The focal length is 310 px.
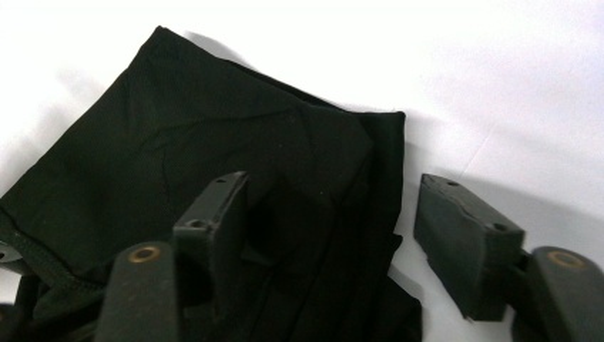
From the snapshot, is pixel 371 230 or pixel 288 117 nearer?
pixel 371 230

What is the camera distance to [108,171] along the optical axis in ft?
0.555

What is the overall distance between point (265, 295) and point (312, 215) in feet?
0.096

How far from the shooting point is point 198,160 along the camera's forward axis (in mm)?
151

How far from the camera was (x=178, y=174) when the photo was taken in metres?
0.155

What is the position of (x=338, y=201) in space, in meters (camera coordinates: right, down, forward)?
(0.012, 0.010, 0.098)

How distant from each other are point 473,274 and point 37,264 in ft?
0.590

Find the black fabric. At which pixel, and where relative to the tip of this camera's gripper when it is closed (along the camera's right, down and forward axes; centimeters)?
[235, 164], offset (-3.8, -0.9, 2.4)

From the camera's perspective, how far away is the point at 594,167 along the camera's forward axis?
0.087m

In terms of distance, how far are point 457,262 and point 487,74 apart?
0.069 m

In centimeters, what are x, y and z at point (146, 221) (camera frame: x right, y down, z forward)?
(-7.7, 2.5, 15.2)

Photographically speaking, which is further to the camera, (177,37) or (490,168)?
(177,37)

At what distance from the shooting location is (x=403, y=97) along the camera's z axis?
117 millimetres

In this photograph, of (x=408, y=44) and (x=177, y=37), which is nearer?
(x=408, y=44)

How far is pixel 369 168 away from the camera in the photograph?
0.321ft

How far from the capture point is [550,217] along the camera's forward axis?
89 millimetres

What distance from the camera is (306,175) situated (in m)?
0.109
